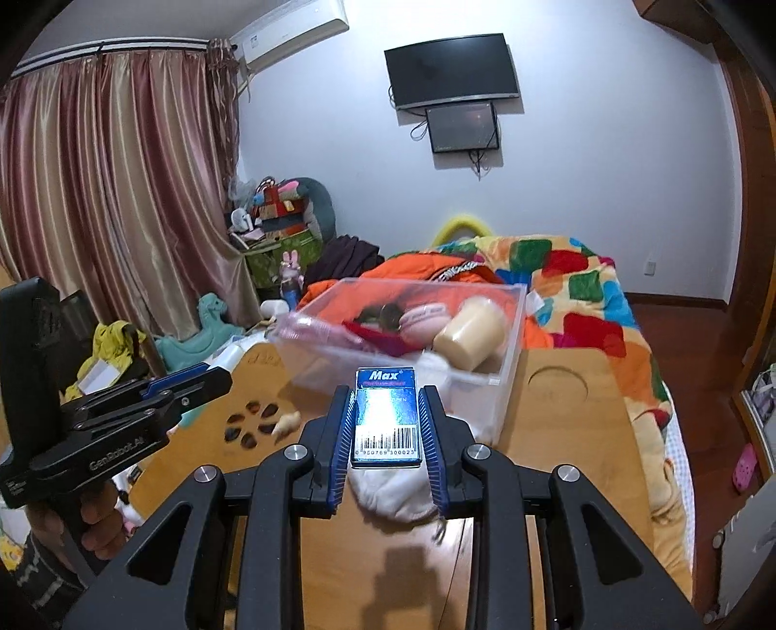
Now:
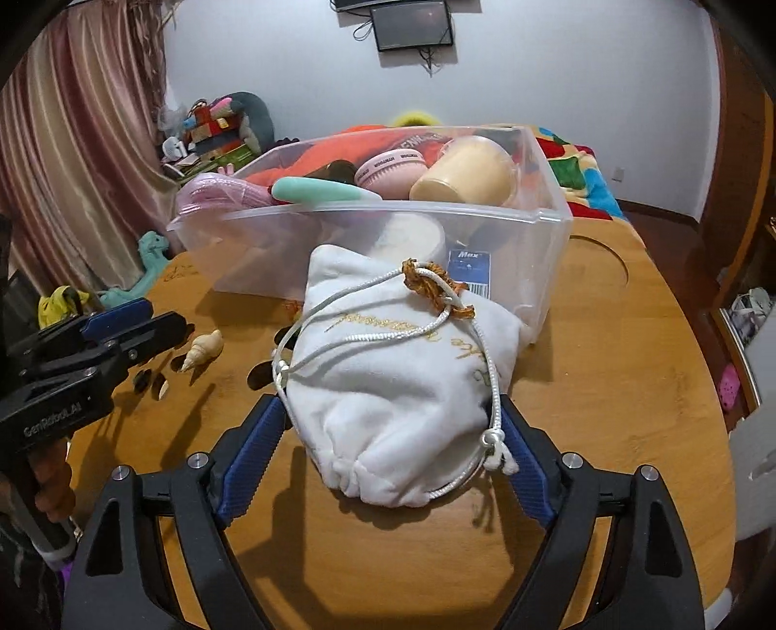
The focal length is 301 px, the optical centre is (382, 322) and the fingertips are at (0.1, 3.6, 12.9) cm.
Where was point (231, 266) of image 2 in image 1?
[306, 368]
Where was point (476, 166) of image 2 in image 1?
[477, 326]
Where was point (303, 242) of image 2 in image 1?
[358, 365]
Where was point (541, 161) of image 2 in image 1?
[516, 324]
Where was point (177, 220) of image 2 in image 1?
[275, 335]
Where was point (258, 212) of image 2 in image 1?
[336, 349]
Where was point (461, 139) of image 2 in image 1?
[472, 300]
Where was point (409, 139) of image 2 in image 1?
[439, 293]
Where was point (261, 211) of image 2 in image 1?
[338, 349]
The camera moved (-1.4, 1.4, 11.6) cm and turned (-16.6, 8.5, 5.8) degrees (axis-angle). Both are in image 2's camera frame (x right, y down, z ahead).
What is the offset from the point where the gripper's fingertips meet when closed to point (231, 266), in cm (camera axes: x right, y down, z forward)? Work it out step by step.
Match in image 1: (306, 368)
Lens distortion: too large to triangulate
Depth by eye: about 19.2 cm
Right of the camera: about -10.7 cm
Down from the camera: about -4.0 cm
From the fingertips = (right, down, depth) - fingertips = (-10.7, -4.0, 19.2) - (0.1, 3.6, 12.9) = (-10.8, -7.6, 6.3) cm
Between the fingers? no
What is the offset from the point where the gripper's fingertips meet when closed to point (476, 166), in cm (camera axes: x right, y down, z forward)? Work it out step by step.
Match in image 1: (477, 326)
Lens distortion: too large to triangulate
Depth by eye: about 17.5 cm
Right of the camera: about 6.3 cm
Down from the camera: about -10.4 cm
From the fingertips = (right, down, depth) - fingertips = (6.3, -10.4, 17.5) - (0.1, 3.6, 12.9) = (6.2, -14.0, 4.6) cm
Between the fingers? no
